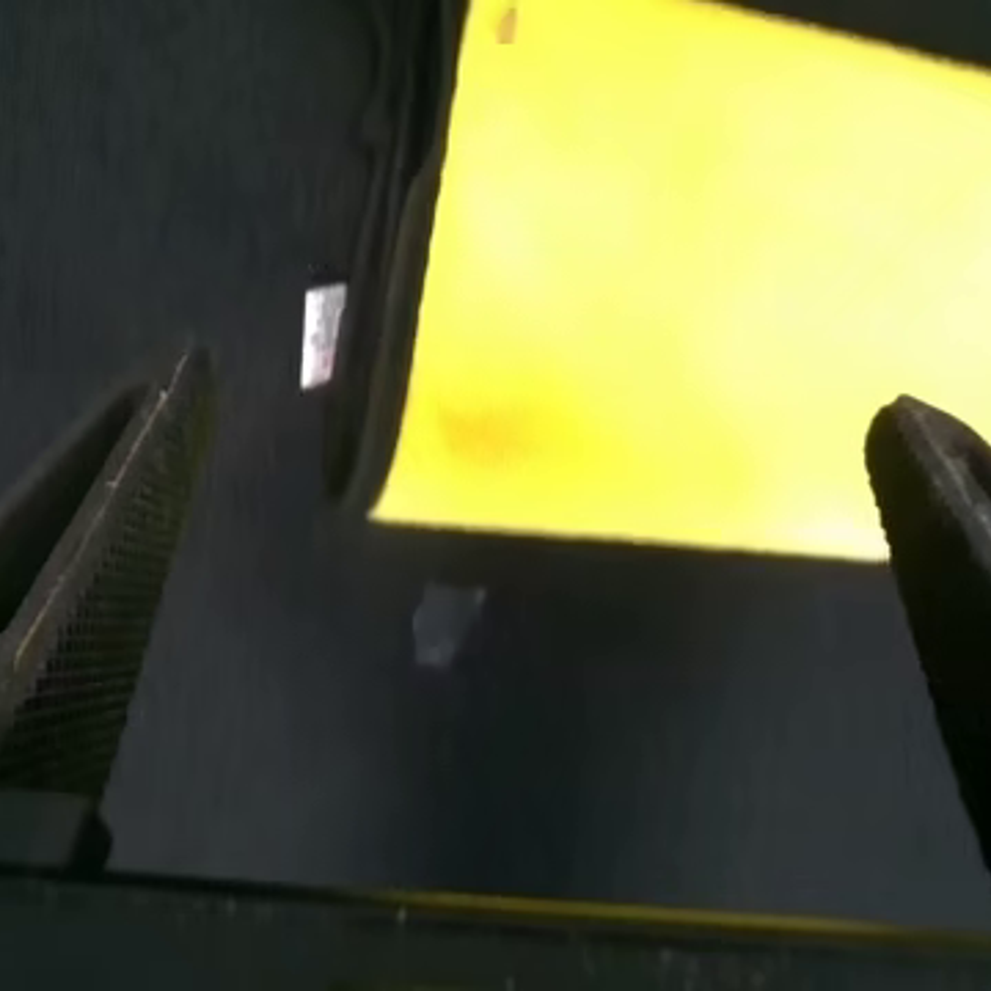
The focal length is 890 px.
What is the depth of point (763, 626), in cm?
28.8
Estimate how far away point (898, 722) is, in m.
0.310
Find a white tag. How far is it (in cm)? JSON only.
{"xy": [326, 301], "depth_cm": 23.4}
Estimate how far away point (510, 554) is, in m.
0.262
